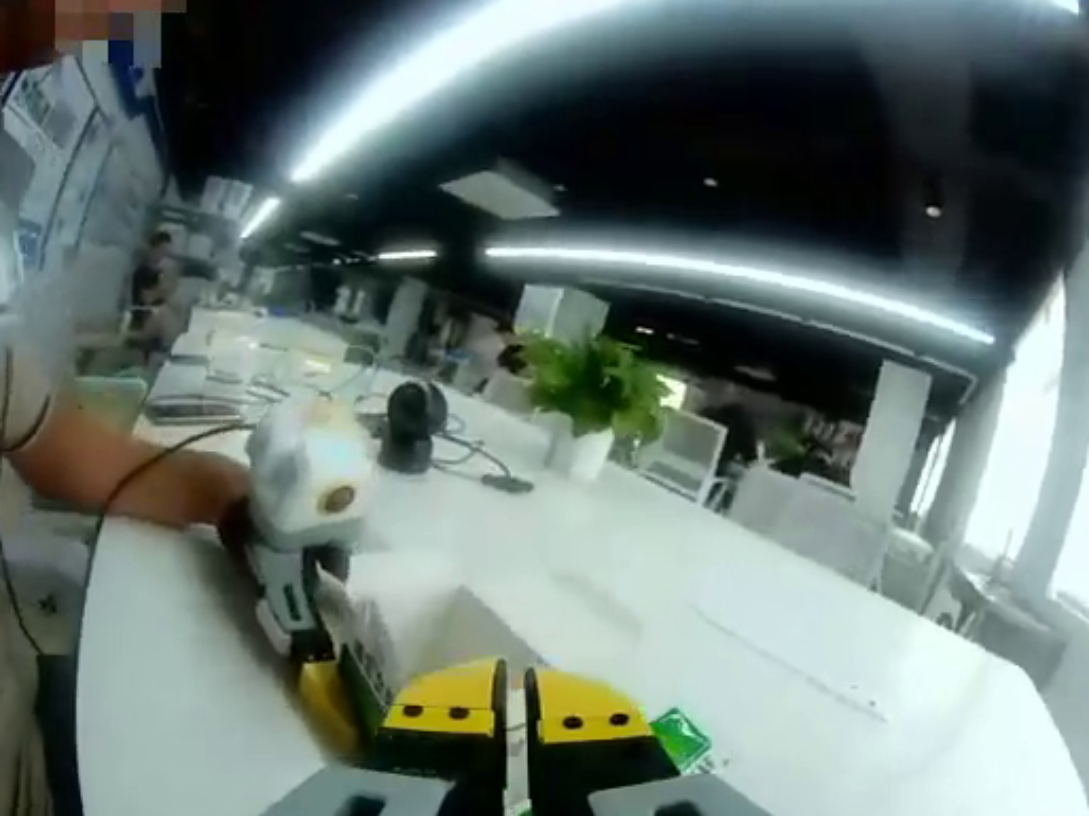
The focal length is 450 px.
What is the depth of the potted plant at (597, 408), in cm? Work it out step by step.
Actual size ≈ 26.2 cm
Opposite edges: (537, 408), (659, 408)
Size in the image = 659 − 537 = 122 px
Distance = focal length × actual size / size in the image = 450 × 26.2 / 122 = 96.6 cm
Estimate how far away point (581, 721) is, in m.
0.080
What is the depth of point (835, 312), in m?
3.327
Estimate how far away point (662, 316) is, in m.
4.821
